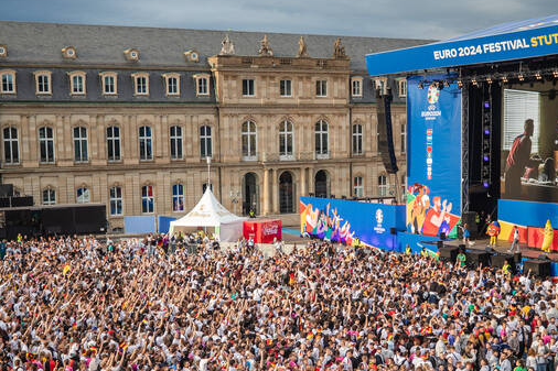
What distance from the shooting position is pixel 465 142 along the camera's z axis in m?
40.3

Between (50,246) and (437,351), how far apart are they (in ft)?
84.5

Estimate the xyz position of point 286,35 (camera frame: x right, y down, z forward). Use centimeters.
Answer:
(70, -1320, 6794)

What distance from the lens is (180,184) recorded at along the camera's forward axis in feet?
202

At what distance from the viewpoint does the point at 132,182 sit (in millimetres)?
59911

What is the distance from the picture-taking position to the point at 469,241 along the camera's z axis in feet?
130

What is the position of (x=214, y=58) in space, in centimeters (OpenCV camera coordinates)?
(-515, -1017, 6216)

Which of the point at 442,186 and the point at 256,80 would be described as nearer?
the point at 442,186

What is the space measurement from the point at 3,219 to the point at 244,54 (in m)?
27.0

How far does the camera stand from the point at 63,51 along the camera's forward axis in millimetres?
58568

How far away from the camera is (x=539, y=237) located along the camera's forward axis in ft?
122

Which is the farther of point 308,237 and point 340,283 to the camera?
point 308,237

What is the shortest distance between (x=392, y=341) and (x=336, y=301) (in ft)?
18.0

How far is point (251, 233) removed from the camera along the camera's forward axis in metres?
43.7

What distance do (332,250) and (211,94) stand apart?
28398mm

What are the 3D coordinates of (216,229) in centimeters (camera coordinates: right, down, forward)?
(-358, 257, 4374)

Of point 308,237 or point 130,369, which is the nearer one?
point 130,369

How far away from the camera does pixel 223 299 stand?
25.8 meters

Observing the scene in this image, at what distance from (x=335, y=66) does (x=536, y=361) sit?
1923 inches

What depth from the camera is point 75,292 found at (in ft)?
88.7

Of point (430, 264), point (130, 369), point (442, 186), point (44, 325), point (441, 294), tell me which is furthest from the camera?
point (442, 186)

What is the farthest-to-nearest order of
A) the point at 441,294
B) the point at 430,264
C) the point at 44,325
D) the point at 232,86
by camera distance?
the point at 232,86 > the point at 430,264 > the point at 441,294 > the point at 44,325

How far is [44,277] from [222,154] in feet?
111
